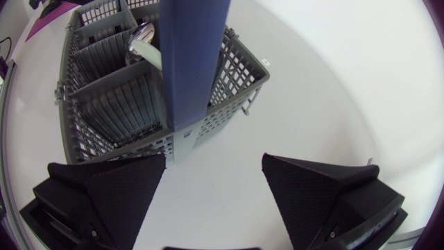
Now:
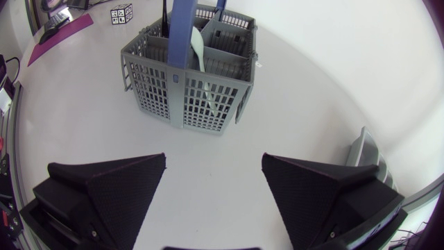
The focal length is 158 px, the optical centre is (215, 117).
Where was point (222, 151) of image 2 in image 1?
[197, 172]
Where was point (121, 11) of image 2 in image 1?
out of view
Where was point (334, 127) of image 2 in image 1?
[340, 152]
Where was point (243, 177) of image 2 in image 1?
[216, 206]
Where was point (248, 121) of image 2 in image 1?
[238, 137]
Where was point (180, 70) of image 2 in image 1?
moved
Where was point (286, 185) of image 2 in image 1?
on the gripper
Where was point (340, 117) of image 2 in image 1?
[349, 139]
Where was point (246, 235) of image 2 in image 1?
out of view
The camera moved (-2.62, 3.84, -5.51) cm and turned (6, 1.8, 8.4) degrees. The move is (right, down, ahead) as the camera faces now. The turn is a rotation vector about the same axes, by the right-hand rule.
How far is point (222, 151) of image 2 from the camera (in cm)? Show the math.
Match in image 1: (197, 172)
Lens distortion: small
With the camera's turn undone = (197, 172) rotated by (-6, -1.8, -8.4) degrees = (201, 194)
Disparity in y = 194 - 151 = 43 px
Pixels from centre = 194 - 117 = 77 px
Depth = (focal length · move down - pixels from centre · move ahead) / disparity = (158 · 3.84 - 77 · (-5.51)) / 43 = (606.72 - (-424.27)) / 43 = 1030.99 / 43 = 24.0 cm
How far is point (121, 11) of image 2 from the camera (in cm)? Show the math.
Match in image 1: out of view, so can't triangulate
Estimated depth ≈ 36.5 cm
